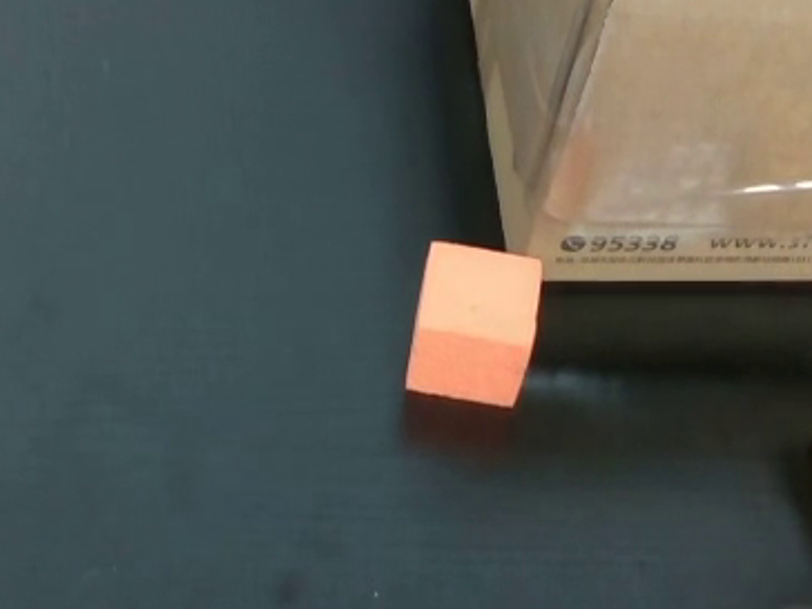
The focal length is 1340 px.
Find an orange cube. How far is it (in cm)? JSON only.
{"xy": [474, 335], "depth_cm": 42.1}
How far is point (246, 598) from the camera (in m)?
0.401
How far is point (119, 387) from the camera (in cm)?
44.1
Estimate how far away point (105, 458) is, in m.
0.425
